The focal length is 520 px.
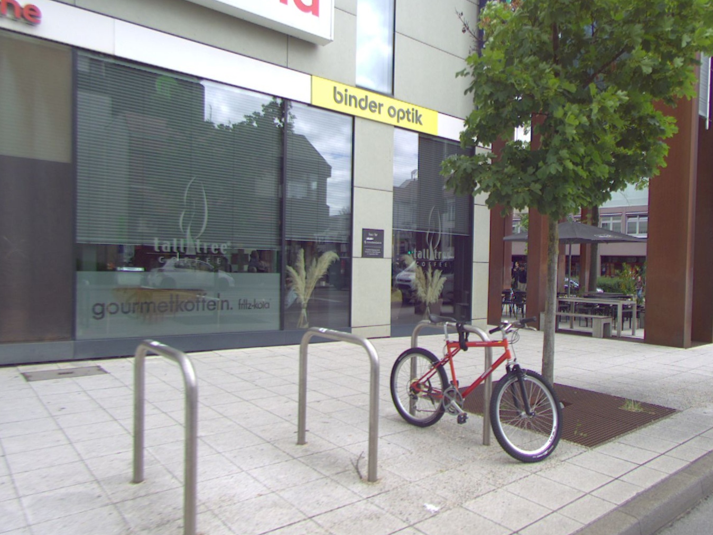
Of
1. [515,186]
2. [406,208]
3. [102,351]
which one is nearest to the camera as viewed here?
[515,186]

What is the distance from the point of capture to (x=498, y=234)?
13.6m

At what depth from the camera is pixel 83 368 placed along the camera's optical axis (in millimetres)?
6471

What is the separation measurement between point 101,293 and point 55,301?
531mm

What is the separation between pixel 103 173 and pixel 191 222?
50.8 inches

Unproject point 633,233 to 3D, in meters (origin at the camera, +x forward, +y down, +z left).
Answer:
(15.34, -0.99, -8.34)

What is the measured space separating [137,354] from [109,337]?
16.5 inches

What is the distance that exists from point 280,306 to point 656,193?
7.53m

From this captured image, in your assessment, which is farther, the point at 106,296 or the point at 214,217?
the point at 214,217

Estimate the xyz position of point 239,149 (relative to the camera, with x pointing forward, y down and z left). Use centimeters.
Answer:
(826, -175, 180)

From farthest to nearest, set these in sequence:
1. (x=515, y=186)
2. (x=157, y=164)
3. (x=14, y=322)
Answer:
1. (x=157, y=164)
2. (x=14, y=322)
3. (x=515, y=186)

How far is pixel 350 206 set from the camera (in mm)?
9499

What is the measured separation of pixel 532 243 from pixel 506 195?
7.86 meters

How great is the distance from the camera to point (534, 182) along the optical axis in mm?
4772

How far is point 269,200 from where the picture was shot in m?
8.63

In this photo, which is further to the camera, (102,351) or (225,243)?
(225,243)

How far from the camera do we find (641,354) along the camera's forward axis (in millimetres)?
8494

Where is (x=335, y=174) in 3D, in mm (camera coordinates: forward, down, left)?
(9396, -1591, 361)

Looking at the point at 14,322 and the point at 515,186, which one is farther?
the point at 14,322

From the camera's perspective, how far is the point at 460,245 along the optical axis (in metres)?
11.5

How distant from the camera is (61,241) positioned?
6.85 metres

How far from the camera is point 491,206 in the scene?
5098 millimetres

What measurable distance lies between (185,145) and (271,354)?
319 centimetres
